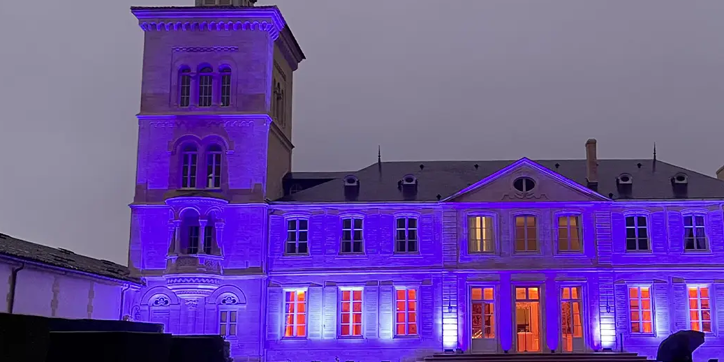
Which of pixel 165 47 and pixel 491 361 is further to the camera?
pixel 165 47

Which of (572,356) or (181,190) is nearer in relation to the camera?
(572,356)

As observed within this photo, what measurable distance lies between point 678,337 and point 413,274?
2267 cm

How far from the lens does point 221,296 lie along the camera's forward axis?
37.4 m

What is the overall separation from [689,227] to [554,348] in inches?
381

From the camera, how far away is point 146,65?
133ft

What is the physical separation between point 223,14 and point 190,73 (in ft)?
11.7

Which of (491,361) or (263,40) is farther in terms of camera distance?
(263,40)

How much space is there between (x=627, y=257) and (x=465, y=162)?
39.8ft

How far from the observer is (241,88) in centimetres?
3982

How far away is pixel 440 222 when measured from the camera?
122 ft

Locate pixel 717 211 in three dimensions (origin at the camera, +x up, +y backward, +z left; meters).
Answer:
(-1.55, -35.68, -18.37)

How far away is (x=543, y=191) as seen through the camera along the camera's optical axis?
119 ft

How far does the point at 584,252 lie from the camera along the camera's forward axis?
117ft

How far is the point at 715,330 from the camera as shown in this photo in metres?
34.2

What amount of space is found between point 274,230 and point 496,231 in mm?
11318

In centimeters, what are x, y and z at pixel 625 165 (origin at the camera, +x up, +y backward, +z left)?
(94, -4145, -1548)

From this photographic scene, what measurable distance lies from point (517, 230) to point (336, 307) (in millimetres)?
9931

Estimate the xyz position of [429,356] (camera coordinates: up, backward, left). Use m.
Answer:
(-8.58, -35.02, -3.30)

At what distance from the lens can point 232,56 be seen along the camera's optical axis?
132 feet

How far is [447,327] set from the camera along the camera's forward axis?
35.5 m
